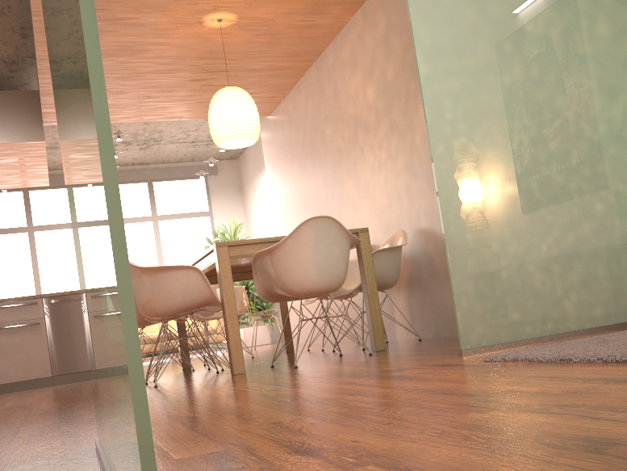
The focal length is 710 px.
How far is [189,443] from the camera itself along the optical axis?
5.58ft

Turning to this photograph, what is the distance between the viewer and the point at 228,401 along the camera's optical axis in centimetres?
265

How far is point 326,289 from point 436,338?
1233 mm

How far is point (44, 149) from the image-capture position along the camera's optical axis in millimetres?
8178

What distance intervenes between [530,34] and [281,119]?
503 centimetres

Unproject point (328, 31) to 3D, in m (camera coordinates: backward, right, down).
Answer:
(-6.52, 0.14, -1.81)

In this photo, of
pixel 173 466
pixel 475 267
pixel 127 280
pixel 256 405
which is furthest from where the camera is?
pixel 475 267

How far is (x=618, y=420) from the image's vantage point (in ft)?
4.06

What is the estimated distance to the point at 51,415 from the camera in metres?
3.20

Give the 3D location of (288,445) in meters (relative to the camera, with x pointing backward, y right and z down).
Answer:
(-1.47, -0.05, 0.44)

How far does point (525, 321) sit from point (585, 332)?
1.09 feet

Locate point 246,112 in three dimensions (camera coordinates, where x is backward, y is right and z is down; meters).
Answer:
(-5.69, -0.53, -0.96)

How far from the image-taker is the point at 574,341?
283 cm

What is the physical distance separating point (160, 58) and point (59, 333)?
2.79 meters

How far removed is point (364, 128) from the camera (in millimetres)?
6266

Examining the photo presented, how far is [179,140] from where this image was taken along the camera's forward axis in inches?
451

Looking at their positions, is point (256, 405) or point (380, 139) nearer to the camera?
point (256, 405)

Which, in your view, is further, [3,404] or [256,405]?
[3,404]

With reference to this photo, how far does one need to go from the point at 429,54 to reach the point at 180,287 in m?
2.03

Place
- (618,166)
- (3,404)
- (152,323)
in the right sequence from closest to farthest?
(618,166) → (3,404) → (152,323)

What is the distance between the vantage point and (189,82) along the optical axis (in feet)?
23.8

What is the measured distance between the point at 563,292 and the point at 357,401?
1720mm
